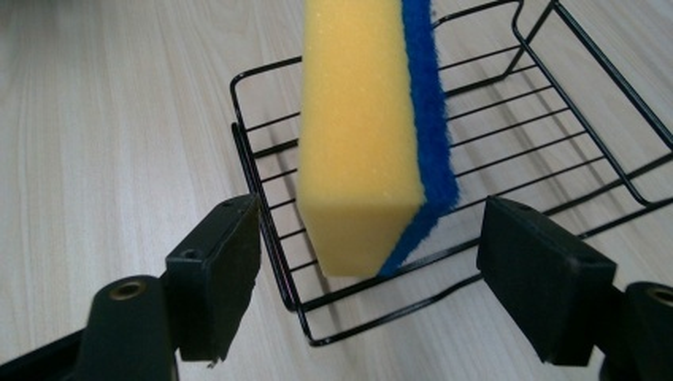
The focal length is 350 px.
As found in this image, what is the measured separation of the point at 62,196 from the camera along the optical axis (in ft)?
0.75

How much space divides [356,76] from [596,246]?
213 millimetres

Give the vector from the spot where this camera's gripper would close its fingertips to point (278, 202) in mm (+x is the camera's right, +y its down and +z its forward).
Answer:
(-46, 1, 112)

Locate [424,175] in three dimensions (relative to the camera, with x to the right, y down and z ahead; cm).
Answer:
(1.8, -0.3, 7.2)

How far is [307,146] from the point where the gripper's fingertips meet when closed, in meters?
0.04

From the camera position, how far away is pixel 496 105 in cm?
25.4

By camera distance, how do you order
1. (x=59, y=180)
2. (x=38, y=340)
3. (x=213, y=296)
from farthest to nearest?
(x=59, y=180), (x=38, y=340), (x=213, y=296)

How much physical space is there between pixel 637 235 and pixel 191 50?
342mm

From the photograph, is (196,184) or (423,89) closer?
(423,89)

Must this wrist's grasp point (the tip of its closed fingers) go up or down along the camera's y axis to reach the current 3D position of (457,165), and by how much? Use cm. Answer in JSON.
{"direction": "up", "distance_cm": 2.3}

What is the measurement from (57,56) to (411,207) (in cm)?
33.3

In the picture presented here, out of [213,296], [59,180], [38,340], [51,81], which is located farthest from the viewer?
[51,81]

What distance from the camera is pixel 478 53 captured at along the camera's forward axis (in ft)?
0.89

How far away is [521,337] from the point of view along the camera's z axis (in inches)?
7.62

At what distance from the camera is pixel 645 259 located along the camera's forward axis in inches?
8.25

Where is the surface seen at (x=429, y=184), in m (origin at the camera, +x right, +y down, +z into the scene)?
(0.019, -0.001, 0.071)

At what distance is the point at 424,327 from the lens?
196 mm

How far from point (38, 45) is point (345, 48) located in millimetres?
324

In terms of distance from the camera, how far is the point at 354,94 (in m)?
0.08

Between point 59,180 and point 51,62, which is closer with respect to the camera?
point 59,180

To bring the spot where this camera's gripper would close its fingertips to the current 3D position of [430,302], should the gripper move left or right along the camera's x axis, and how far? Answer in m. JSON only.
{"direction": "right", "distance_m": 0.046}

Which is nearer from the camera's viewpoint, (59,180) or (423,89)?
(423,89)

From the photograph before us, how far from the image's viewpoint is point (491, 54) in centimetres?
26.8

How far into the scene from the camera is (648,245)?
213mm

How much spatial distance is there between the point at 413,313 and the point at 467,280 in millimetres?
39

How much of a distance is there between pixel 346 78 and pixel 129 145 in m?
0.22

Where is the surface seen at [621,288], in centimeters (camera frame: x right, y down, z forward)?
(16.9, 5.8, 20.3)
